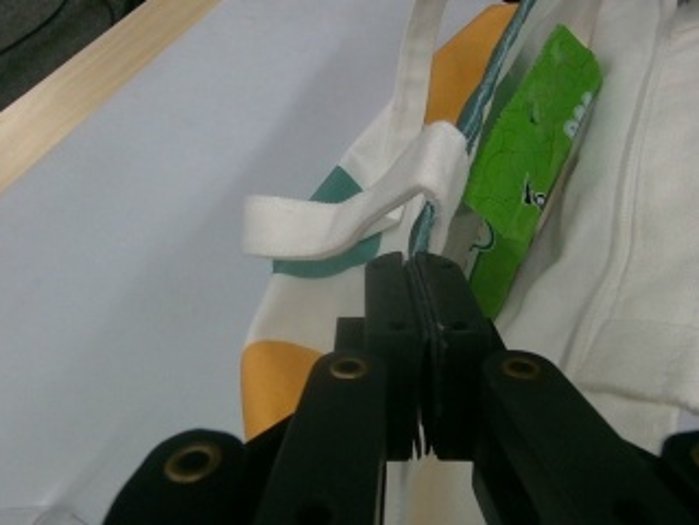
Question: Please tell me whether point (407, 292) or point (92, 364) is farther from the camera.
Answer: point (92, 364)

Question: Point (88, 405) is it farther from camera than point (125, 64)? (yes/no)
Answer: no

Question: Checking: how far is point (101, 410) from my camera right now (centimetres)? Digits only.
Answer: 25.0

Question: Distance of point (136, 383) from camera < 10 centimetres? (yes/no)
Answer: no

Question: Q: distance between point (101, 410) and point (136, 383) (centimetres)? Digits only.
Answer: 2.1

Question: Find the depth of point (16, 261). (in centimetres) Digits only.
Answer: 28.2

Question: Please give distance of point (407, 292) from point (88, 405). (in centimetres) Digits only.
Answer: 22.7

